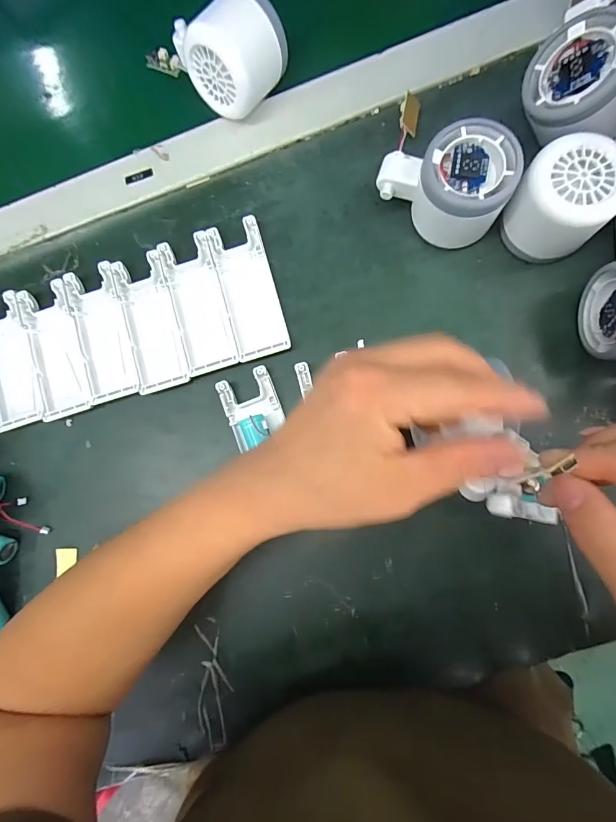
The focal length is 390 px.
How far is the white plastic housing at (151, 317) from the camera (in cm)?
29.1
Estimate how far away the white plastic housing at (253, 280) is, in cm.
28.6
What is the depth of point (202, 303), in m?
0.285
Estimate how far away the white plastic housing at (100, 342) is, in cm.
29.4
